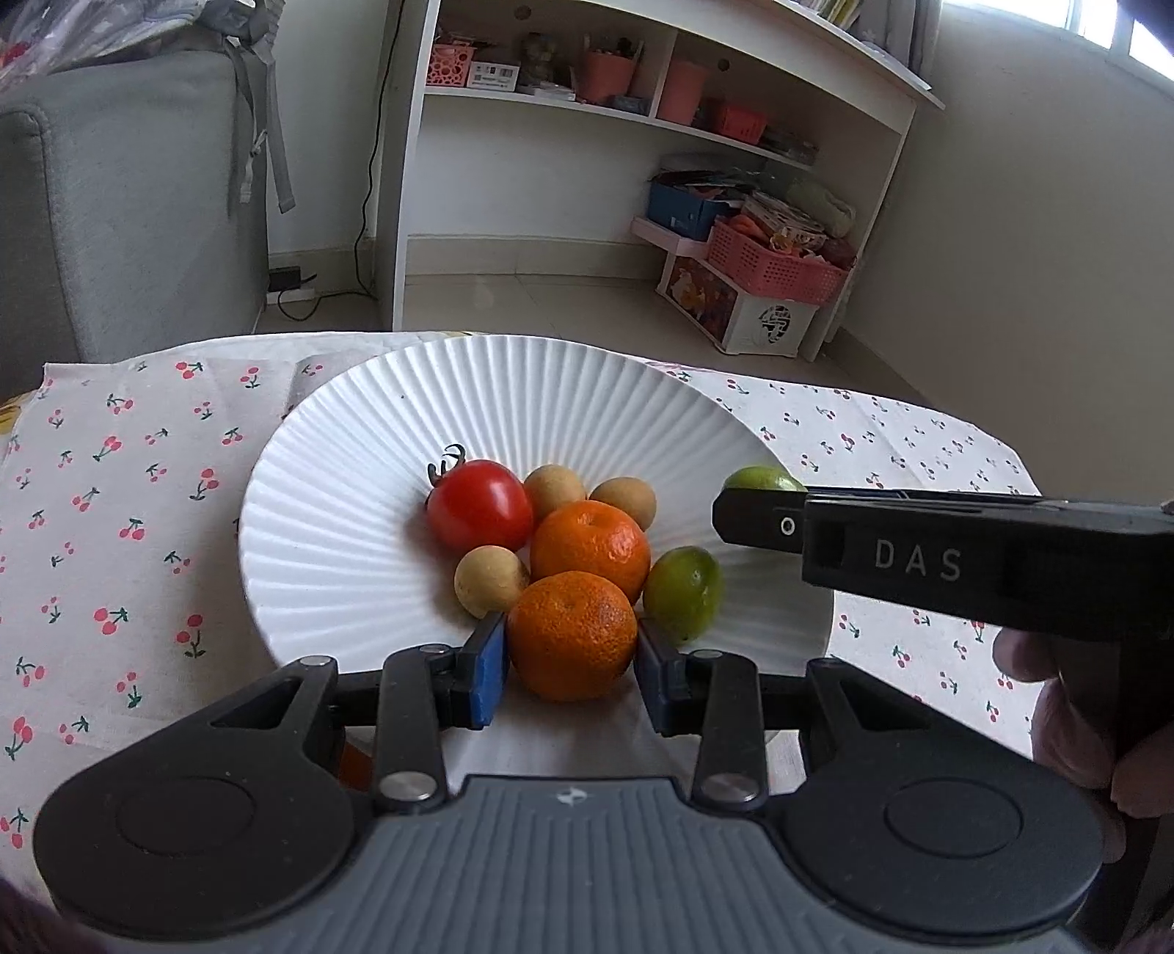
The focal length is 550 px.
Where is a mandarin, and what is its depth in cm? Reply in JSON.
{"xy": [572, 624], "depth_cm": 13.2}
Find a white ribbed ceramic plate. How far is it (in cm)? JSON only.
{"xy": [344, 571], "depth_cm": 16.9}
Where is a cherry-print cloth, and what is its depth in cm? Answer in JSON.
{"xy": [124, 472], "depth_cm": 20.2}
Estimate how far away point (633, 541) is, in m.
0.185
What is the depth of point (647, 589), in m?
0.178
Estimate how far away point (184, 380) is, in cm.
24.5
